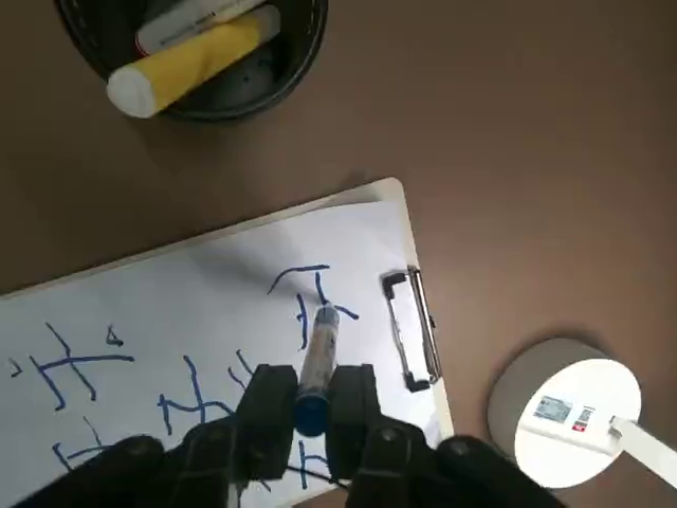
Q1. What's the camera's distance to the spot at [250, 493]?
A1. The depth is 30 centimeters.

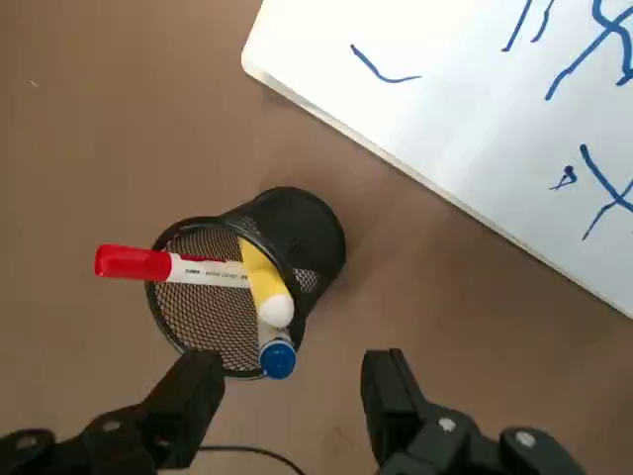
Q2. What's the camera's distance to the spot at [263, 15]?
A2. The depth is 23 centimeters.

